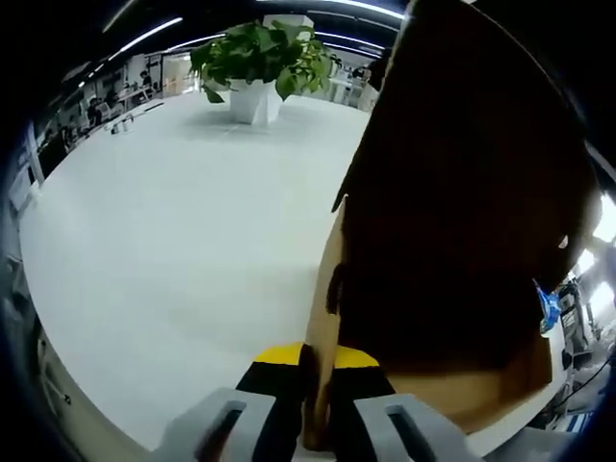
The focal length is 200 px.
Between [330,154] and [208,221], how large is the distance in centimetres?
27.5

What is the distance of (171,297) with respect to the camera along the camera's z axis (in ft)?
0.51

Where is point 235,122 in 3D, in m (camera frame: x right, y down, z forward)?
(-0.210, -0.326, 0.418)

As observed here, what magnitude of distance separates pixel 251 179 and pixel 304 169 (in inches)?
3.63

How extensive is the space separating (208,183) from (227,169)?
0.04 metres

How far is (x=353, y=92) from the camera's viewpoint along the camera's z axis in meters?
2.17

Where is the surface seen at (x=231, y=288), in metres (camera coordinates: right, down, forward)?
(-0.081, 0.037, 0.179)

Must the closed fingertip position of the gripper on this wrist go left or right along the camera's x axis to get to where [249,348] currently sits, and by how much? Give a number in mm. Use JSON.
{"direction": "left", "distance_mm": 54}

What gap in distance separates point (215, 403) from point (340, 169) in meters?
0.36

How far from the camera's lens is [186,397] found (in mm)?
108

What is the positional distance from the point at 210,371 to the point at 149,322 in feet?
0.25

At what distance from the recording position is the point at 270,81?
1.072 ft

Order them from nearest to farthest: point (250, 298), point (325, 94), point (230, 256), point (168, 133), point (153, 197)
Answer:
point (250, 298) < point (230, 256) < point (153, 197) < point (168, 133) < point (325, 94)

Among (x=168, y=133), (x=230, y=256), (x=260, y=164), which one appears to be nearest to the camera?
(x=230, y=256)

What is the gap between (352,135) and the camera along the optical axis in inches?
19.15

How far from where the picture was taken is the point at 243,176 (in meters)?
0.28

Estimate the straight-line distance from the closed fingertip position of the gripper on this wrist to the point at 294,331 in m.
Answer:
0.05

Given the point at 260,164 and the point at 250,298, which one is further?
the point at 260,164

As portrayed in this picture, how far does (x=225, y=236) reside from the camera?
8.34 inches

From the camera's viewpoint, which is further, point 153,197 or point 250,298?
point 153,197

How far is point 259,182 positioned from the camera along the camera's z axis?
0.28 metres

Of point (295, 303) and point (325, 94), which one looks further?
point (325, 94)

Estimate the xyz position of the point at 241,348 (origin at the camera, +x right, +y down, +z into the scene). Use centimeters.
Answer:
(-6.4, 8.4, 14.9)

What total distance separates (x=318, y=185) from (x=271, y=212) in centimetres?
9.5

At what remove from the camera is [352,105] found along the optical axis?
2.30 meters

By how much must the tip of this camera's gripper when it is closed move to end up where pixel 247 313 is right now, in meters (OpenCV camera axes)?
(-0.060, 0.007, 0.045)

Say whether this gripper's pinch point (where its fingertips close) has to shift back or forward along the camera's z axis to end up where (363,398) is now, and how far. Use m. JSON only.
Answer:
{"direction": "back", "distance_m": 0.068}
